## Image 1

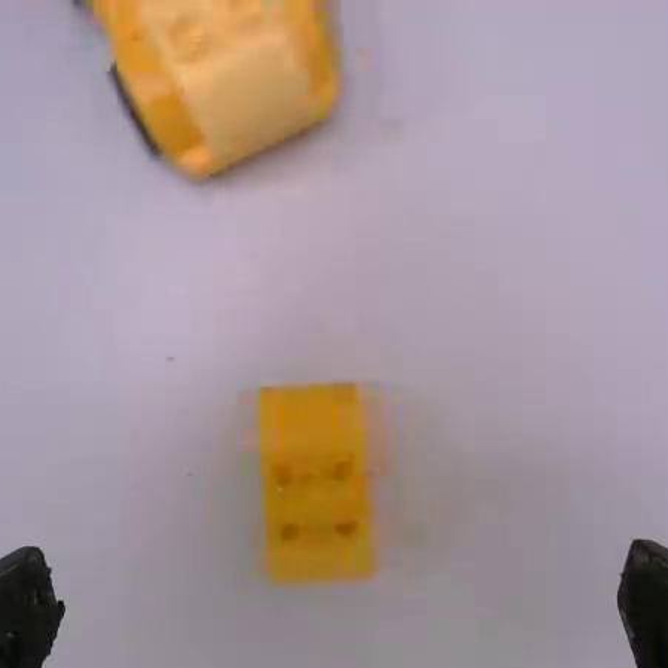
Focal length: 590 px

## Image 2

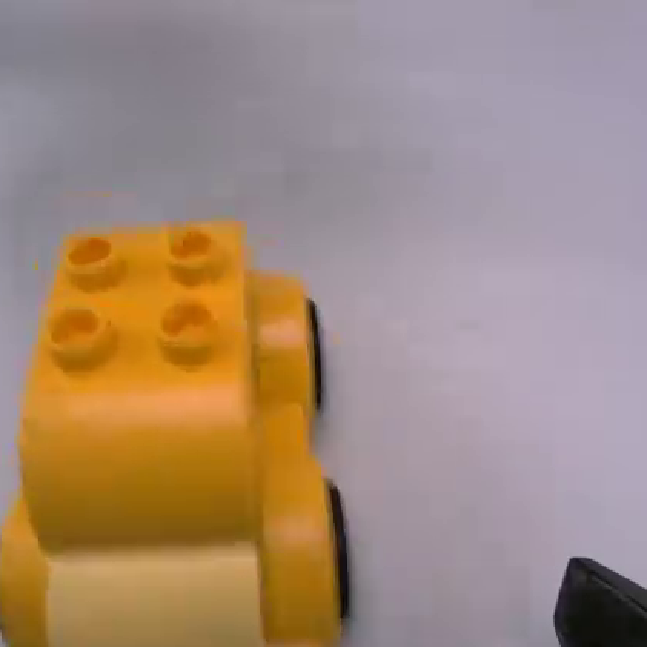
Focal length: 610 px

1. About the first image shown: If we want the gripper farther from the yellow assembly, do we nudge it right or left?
right
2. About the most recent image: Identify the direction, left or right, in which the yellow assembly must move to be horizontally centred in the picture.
right
